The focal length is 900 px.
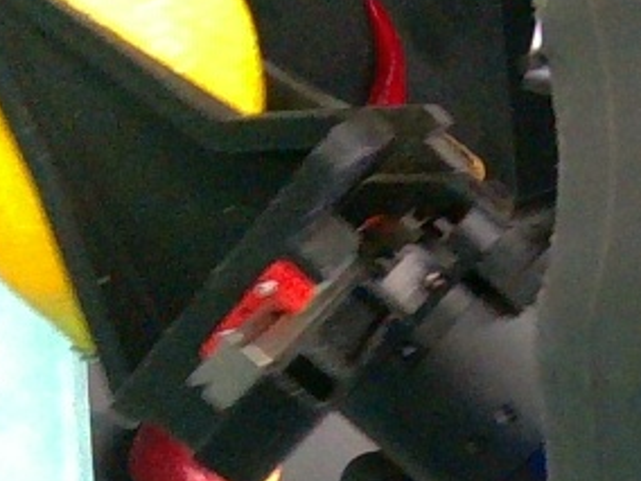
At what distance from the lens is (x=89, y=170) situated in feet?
0.50

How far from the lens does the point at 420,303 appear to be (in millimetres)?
145

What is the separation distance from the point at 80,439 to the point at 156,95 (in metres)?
0.14

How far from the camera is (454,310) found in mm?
148

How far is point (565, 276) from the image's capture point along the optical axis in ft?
0.21

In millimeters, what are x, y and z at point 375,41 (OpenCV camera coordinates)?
(49, -163, 780)

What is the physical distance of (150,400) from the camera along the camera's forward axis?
140 mm

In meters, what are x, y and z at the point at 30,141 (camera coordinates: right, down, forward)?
(-0.044, -0.015, 0.153)

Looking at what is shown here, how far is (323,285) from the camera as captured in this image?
0.435ft

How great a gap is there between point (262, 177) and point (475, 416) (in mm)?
54

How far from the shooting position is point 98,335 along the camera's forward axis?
147 millimetres

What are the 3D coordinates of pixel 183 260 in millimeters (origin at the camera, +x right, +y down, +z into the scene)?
(-20, 4, 144)

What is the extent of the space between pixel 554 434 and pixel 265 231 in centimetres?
7.1

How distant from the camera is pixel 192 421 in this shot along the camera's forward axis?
0.14 m

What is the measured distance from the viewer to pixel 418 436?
0.16 metres
